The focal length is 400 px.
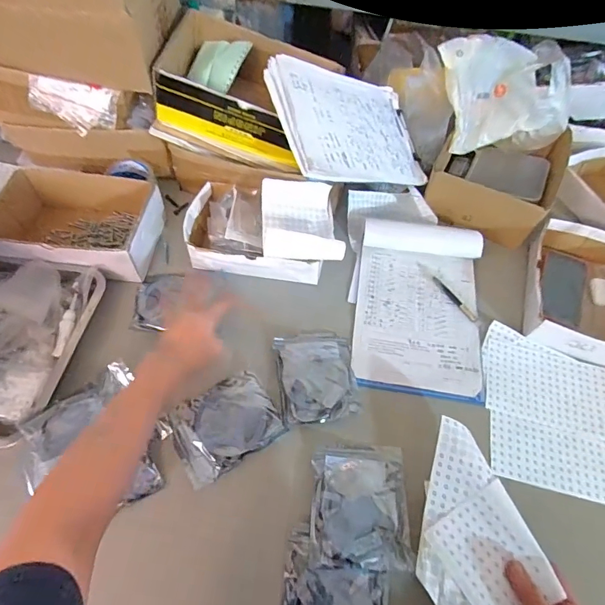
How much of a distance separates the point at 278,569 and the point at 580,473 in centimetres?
44.4

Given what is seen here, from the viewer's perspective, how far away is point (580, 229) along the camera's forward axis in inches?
28.86

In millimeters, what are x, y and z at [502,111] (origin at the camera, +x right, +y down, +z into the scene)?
(428, -409, 851)

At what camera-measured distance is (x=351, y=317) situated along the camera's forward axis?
684 mm

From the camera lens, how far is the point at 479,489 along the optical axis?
496 millimetres

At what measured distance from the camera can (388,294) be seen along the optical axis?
0.708m

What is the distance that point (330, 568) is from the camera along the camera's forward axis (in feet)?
1.569

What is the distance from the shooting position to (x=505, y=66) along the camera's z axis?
812mm

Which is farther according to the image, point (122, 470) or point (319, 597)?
point (319, 597)

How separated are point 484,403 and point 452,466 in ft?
0.481

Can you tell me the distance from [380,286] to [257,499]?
0.398 metres

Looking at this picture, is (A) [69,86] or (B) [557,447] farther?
(A) [69,86]

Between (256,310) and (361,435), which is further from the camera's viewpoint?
(256,310)

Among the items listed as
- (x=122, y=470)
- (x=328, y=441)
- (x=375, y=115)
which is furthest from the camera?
(x=375, y=115)

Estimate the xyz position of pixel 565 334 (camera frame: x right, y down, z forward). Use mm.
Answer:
(424, 52, 643)

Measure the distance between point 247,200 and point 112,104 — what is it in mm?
276

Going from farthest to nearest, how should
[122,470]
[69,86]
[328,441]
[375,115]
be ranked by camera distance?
[375,115] → [69,86] → [328,441] → [122,470]

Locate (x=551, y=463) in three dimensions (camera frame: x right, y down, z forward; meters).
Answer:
(0.360, 0.232, 0.577)

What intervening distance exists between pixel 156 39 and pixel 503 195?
67.2cm

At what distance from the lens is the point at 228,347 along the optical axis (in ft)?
2.155

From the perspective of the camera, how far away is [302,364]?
61.8 cm

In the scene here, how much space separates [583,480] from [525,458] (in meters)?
0.083

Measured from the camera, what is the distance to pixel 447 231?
29.93 inches
